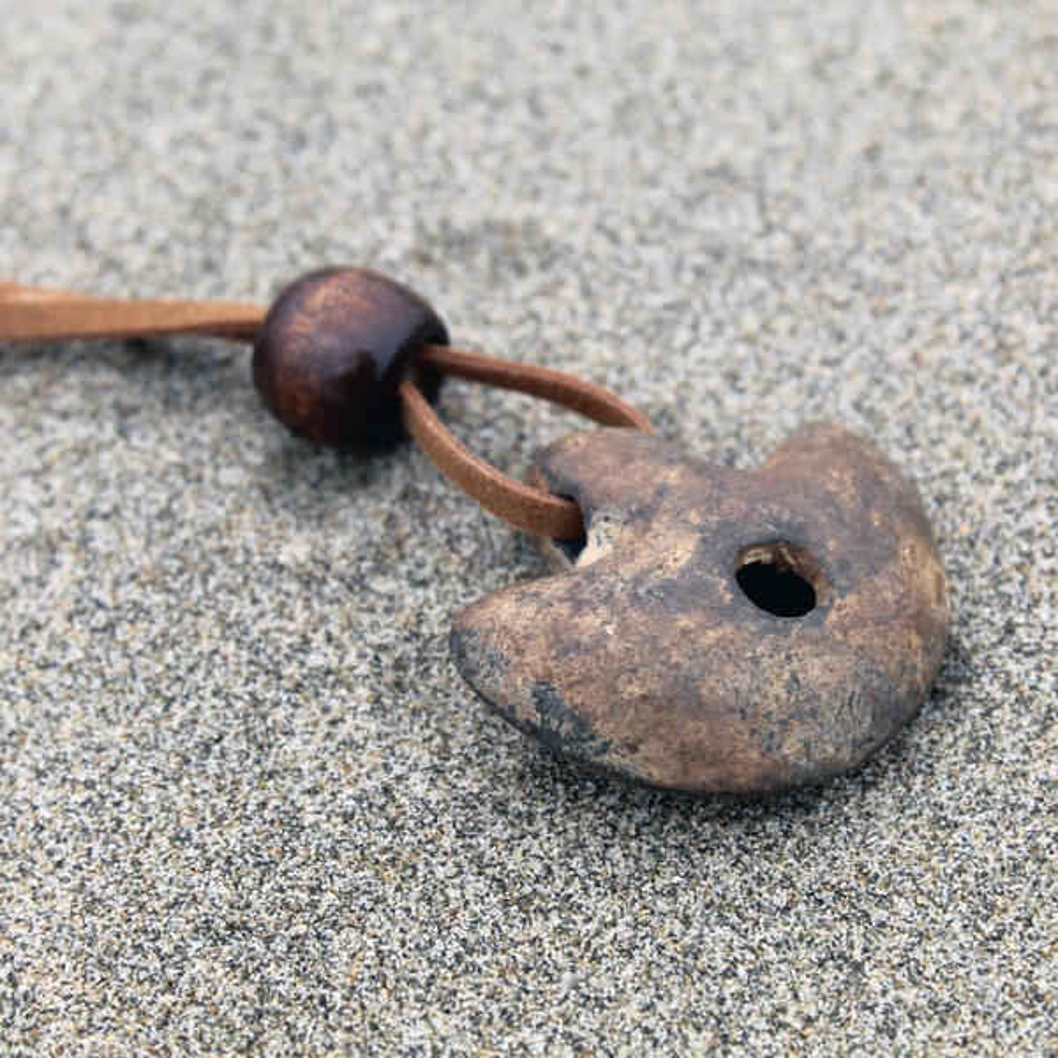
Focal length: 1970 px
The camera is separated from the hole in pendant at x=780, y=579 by 0.164 meters.
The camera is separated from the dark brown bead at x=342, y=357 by 0.174 meters.
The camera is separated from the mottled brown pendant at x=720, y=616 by 0.155 meters.
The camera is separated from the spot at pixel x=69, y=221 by 0.206 meters.
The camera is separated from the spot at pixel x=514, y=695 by 0.153 meters.
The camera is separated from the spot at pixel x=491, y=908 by 0.155 meters.
